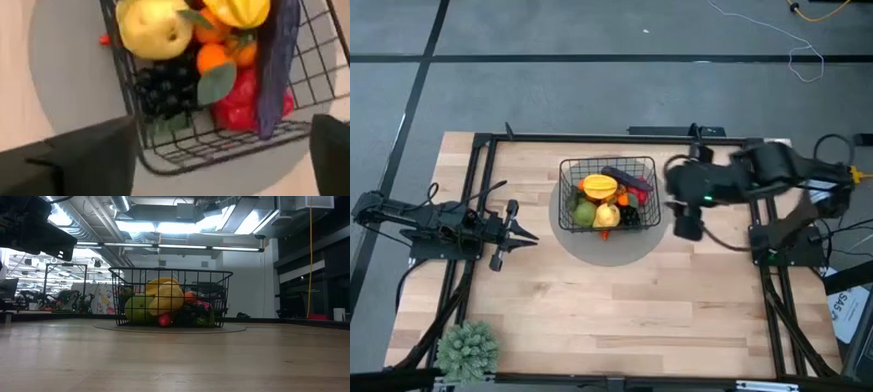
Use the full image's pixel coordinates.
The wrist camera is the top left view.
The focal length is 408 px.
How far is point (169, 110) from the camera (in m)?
0.42
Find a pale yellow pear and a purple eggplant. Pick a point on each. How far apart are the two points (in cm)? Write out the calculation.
Pale yellow pear: at (153, 24), depth ≈ 38.6 cm
Purple eggplant: at (278, 59), depth ≈ 40.7 cm
Offset across the image ≈ 12.8 cm
Depth offset = 40.7 - 38.6 = 2.1 cm
Total distance = √(offset across the image² + depth offset²) = √(12.8² + 2.1²) = 13.0 cm
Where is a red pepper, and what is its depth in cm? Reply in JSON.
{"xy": [239, 105], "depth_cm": 42.2}
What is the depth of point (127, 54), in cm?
46.4
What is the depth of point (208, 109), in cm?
47.1
